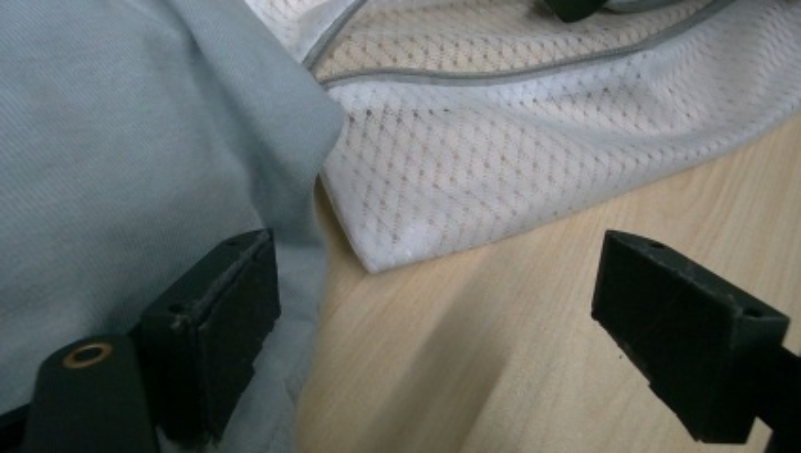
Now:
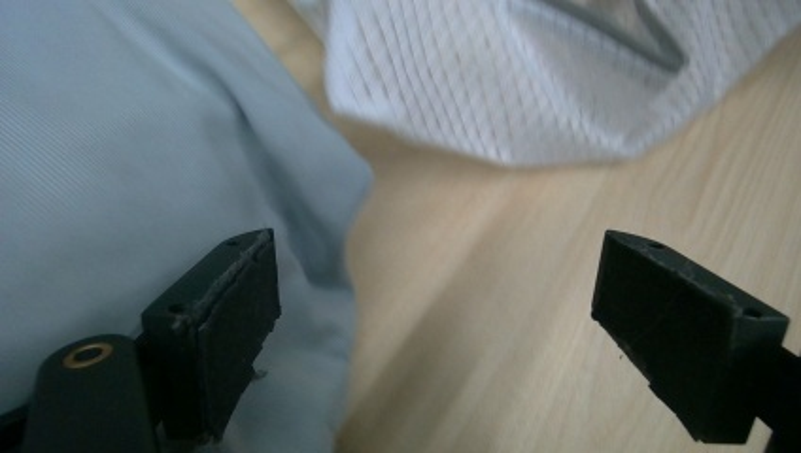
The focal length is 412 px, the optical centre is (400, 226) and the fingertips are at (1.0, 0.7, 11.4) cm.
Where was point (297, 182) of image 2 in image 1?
[259, 123]
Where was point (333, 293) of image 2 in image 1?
[300, 252]
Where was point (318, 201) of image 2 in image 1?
[283, 145]
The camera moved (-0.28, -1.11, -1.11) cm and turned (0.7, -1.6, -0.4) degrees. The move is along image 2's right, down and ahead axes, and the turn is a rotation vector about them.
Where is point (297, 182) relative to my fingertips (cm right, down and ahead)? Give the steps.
Same point in image 1: (259, 123)
Lens distortion: small
Corrected for the turn = (259, 123) rotated by (-0.7, 1.6, 0.4) degrees = (273, 128)
Shift in y = 128 - 182 = -54 px
Pixels from centre = 128 - 226 = -98 px
Depth = (focal length · move down - pixels from centre · move ahead) / shift = (412 · (-1.11) - (-98) · (-1.11)) / (-54) = (-457.32 - 108.78) / (-54) = -566.1 / (-54) = 10.5 cm
Right of the camera = (x - centre x) · depth / focal length = (297 - 400) · 10.5 / 412 = -2.6 cm
Down from the camera = (y - centre y) · depth / focal length = (182 - 226) · 10.5 / 412 = -1.1 cm
Offset = (right, down, depth) - fingertips = (-2.6, -1.1, 10.5) - (1.0, 0.7, 11.4) = (-3.6, -1.8, -0.9) cm
If I closed now, would that point be between the fingertips? no
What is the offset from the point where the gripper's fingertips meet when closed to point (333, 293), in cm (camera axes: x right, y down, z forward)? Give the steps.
Same point in image 1: (300, 252)
Lens distortion: small
Corrected for the turn = (300, 252) rotated by (-0.7, 1.6, 0.4) degrees = (312, 256)
Shift in y = 256 - 293 = -37 px
Pixels from centre = 256 - 226 = 30 px
Depth = (focal length · move down - pixels from centre · move ahead) / shift = (412 · (-1.11) - 30 · (-1.11)) / (-37) = (-457.32 - (-33.3)) / (-37) = -424.02 / (-37) = 11.5 cm
Right of the camera = (x - centre x) · depth / focal length = (333 - 400) · 11.5 / 412 = -1.9 cm
Down from the camera = (y - centre y) · depth / focal length = (293 - 226) · 11.5 / 412 = 1.9 cm
Offset = (right, down, depth) - fingertips = (-1.9, 1.9, 11.5) - (1.0, 0.7, 11.4) = (-2.9, 1.2, 0.1) cm
If I closed now, would that point be between the fingertips? maybe
